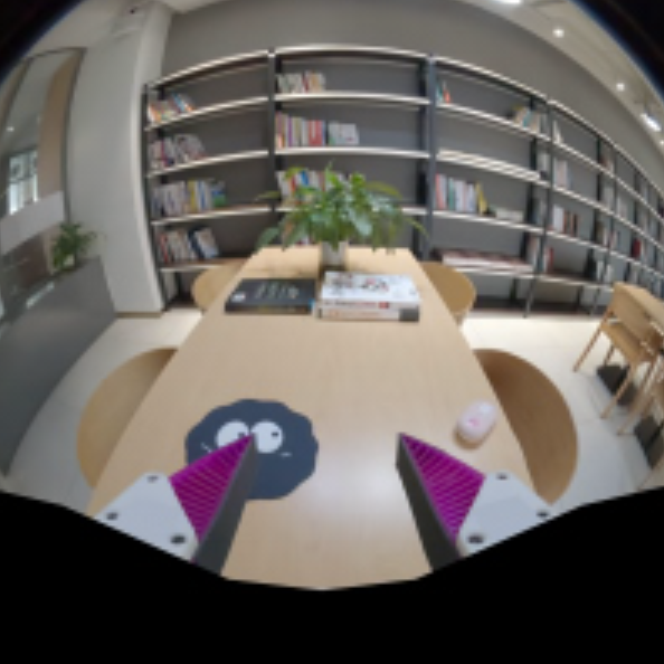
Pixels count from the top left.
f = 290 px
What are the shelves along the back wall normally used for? They are normally used for storing and displaying books.
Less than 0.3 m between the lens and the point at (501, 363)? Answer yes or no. No.
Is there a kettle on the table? No, there is no kettle on the table.
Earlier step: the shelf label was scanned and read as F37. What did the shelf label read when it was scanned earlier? The shelf label read F37.
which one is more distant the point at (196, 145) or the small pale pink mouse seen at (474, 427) point at (196, 145)
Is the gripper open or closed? The gripper is open.
